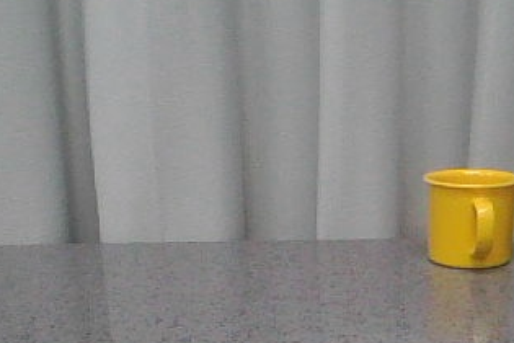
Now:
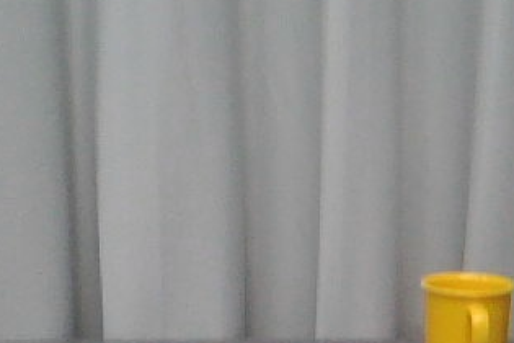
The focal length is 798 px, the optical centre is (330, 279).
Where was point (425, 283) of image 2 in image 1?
[427, 179]
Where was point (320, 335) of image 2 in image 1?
[321, 233]
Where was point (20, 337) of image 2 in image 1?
[15, 241]
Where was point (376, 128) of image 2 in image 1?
[376, 16]
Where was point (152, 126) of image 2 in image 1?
[142, 17]
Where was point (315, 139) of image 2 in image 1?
[313, 30]
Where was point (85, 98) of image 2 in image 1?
out of view
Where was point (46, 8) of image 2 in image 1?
out of view
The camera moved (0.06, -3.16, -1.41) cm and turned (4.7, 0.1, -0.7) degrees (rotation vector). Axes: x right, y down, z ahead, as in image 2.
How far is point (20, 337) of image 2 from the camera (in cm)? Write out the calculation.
Match in image 1: (15, 241)
Lens distortion: small
Without the rotation = (15, 241) rotated by (-4.7, -0.1, 0.7) degrees = (14, 303)
Shift in y = 303 − 337 = -34 px
Pixels from centre = 303 − 279 = 24 px
Depth = (focal length × move down − pixels from centre × move ahead) / shift = (798 × (-3.16) − 24 × (-1.41)) / (-34) = (-2521.68 − (-33.84)) / (-34) = -2487.84 / (-34) = 73.2 cm
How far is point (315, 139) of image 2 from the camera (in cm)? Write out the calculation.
Match in image 1: (313, 30)
Lens distortion: small
Without the rotation = (313, 30) rotated by (-4.7, -0.1, 0.7) degrees = (315, 100)
Shift in y = 100 − 139 = -39 px
Pixels from centre = 100 − 279 = -179 px
Depth = (focal length × move down − pixels from centre × move ahead) / shift = (798 × (-3.16) − (-179) × (-1.41)) / (-39) = (-2521.68 − 252.39) / (-39) = -2774.07 / (-39) = 71.1 cm
